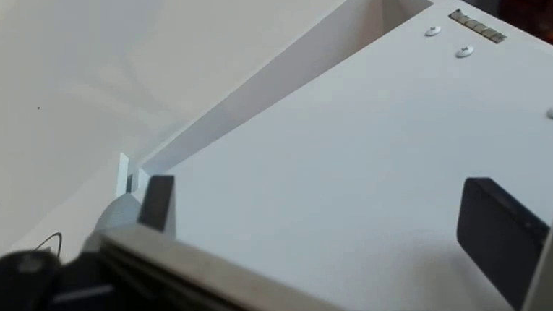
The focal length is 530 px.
Can you tell how far point (226, 116) is from the camera?
0.423 metres.
Can you tell how far point (63, 79) is from the camera?
0.446 metres.
Can you tell how far point (16, 86) is from the camera?
0.442 metres.
